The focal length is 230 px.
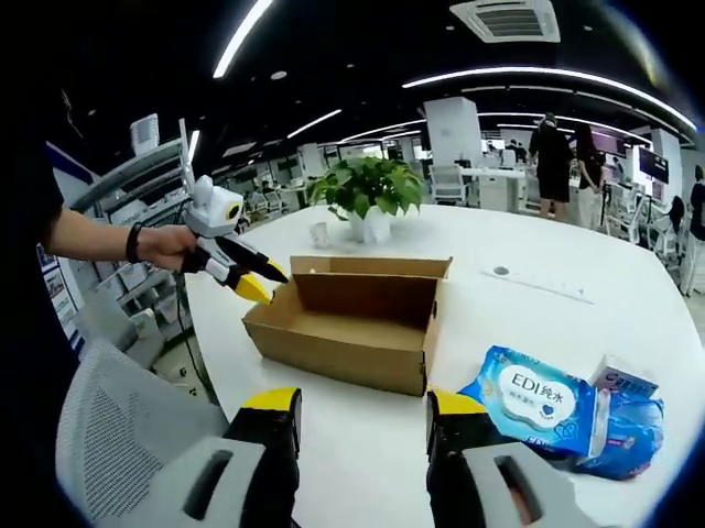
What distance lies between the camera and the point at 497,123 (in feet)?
14.20

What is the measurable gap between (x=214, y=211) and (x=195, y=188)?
4.5 centimetres

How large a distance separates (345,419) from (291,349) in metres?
0.13

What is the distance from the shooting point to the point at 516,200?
8.857 feet

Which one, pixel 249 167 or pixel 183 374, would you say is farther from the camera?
pixel 249 167

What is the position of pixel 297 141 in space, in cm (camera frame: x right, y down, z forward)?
(-172.1, -374.9, 517.8)

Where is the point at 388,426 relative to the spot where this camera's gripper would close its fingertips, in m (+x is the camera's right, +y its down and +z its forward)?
(0.019, 0.116, 0.112)

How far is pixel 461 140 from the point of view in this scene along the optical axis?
4277 millimetres

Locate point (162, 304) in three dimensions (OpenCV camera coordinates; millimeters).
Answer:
(-1973, 211, 1659)

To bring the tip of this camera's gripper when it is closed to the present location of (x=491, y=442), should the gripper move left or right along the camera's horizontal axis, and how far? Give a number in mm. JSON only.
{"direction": "right", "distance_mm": 27}

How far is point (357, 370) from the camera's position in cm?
28.3

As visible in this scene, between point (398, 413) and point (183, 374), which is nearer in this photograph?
point (398, 413)

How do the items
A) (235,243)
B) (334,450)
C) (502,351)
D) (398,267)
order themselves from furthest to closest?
(398,267), (235,243), (502,351), (334,450)

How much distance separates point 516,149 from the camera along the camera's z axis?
406.5cm

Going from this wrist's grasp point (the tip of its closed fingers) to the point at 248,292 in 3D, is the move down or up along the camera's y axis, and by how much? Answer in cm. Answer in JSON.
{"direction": "up", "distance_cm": 4.4}

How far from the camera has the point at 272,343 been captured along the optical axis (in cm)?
33.5

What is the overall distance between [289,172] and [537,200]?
5.62m

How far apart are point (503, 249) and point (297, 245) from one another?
764mm

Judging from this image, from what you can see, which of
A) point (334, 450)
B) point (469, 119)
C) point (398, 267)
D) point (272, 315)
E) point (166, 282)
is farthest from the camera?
point (469, 119)

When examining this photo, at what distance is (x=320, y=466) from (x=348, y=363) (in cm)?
13.8

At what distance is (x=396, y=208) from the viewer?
0.72 metres

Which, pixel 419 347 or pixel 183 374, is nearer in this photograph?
pixel 419 347

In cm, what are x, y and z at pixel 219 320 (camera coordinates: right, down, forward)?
(-37.5, 9.9, 52.3)

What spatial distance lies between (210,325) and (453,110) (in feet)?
19.35

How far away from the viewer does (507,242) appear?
617 mm

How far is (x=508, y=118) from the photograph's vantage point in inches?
160.42

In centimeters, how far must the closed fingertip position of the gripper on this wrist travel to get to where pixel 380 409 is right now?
17.2
